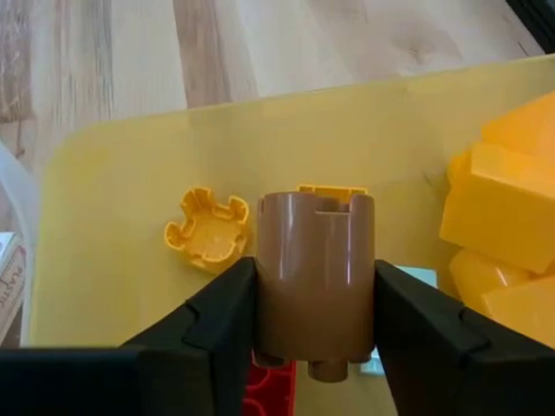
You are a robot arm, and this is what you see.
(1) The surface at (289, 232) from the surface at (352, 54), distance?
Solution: 189 mm
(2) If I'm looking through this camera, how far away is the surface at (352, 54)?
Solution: 241 mm
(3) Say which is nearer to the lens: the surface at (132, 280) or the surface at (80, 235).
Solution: The surface at (80, 235)
